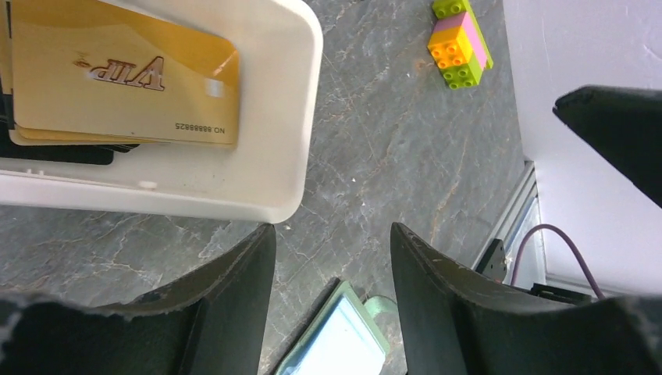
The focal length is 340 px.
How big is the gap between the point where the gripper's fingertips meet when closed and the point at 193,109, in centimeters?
9.0

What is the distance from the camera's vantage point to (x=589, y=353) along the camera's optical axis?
38 mm

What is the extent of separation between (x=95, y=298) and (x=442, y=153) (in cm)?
33.0

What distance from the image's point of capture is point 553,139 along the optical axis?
0.57m

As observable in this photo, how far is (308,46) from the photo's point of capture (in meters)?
0.16

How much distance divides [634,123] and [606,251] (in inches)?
26.57

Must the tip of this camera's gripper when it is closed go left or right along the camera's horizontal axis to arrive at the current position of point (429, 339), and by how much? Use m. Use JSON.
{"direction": "right", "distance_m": 0.026}

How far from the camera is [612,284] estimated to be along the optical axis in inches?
25.85

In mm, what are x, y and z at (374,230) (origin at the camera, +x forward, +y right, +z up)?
(296, 33, -37)

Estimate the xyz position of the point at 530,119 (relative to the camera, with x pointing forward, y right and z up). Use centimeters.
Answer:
(56.5, 32.7, 11.6)

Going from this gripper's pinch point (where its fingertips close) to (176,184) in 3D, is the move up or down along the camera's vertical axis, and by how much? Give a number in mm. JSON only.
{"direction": "up", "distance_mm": 21}

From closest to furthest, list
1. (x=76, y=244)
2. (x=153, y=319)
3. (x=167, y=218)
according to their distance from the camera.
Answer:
(x=153, y=319) < (x=76, y=244) < (x=167, y=218)

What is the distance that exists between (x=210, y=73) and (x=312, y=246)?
13.4cm

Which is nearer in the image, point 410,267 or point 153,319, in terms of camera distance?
point 153,319

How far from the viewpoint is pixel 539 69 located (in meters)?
0.52

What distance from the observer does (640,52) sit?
1.437 ft

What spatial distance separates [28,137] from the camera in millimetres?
122

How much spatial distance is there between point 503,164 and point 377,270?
12.68 inches

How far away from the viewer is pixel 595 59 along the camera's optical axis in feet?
1.54

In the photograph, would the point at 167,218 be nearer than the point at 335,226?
Yes

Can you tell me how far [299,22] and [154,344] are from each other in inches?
5.55

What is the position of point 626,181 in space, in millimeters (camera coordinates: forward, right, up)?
(538, 467, 11)

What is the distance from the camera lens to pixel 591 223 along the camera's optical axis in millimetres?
613

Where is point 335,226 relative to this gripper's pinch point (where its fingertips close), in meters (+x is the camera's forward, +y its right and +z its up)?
(0.112, 0.001, -0.011)

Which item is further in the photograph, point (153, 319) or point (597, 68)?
point (597, 68)

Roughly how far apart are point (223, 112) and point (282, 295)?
0.415 ft

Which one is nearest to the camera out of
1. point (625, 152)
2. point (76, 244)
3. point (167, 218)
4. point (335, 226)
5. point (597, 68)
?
point (625, 152)
